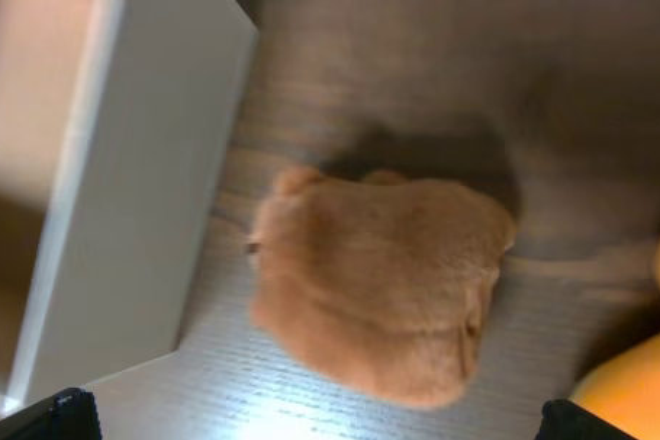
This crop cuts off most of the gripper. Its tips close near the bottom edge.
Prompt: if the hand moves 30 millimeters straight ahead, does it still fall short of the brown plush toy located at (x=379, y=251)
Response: Yep

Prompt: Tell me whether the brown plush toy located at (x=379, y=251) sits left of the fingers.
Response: Nope

